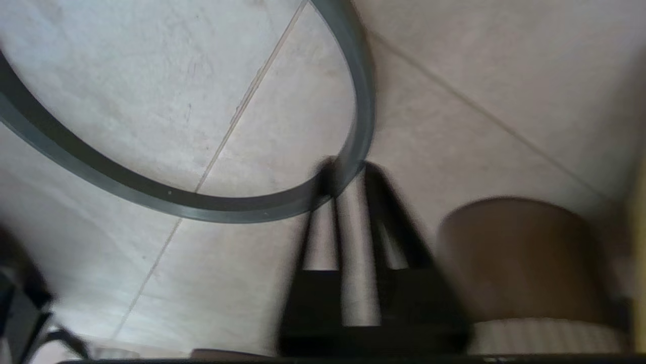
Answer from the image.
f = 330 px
Operator: Along the viewing direction, how far away is the spot at pixel (604, 138)? Answer in a sentence.
Robot: It's 22.1 centimeters away.
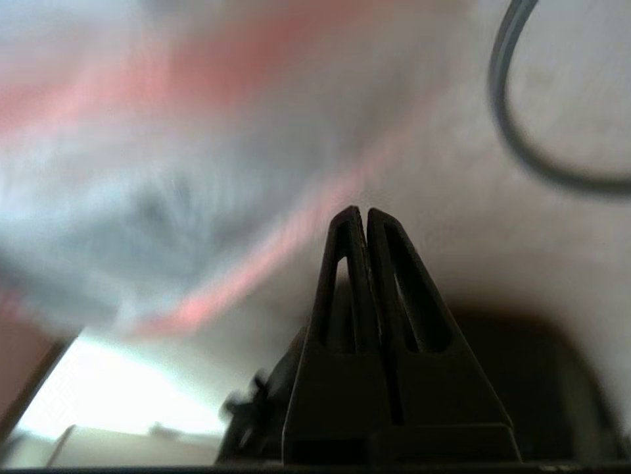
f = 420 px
Operator: Along the viewing direction, how far away is the spot at pixel (284, 281)? Answer in a sentence.
Robot: It's 59.0 centimeters away.
